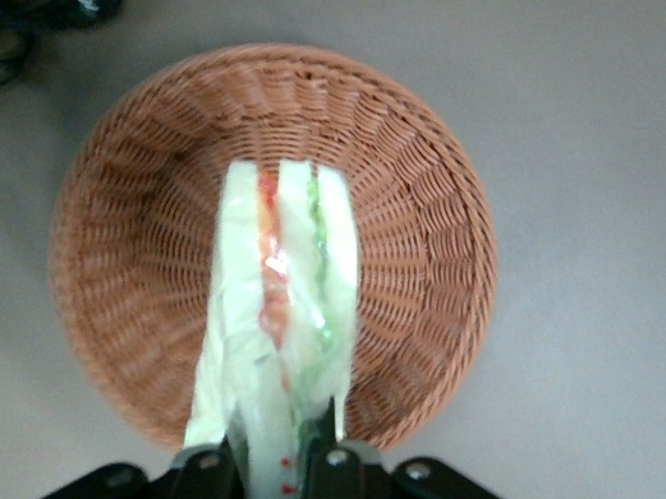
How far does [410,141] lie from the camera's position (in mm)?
324

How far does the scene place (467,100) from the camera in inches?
14.10

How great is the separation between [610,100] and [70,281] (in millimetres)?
398

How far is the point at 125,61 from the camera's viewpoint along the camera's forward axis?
36.3cm

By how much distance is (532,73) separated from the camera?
1.160ft

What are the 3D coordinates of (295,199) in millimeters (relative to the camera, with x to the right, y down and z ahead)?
(-12, -17, 166)

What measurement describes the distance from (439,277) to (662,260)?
0.176 meters

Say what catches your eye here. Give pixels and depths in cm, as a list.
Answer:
- basket [421,223]: 36.1 cm
- sandwich [280,312]: 14.6 cm

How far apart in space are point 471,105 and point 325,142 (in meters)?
0.110

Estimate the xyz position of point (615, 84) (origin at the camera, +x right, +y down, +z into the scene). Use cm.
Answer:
(20.5, -12.0, 35.2)

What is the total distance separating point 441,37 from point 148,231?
0.253 meters

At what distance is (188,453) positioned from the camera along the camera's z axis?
12.1 cm

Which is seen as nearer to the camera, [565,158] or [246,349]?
[246,349]

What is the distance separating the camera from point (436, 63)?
35.5cm

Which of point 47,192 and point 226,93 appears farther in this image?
point 47,192

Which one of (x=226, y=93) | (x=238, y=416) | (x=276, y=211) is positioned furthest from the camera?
(x=226, y=93)

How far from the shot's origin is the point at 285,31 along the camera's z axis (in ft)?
1.168

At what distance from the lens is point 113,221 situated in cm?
35.0
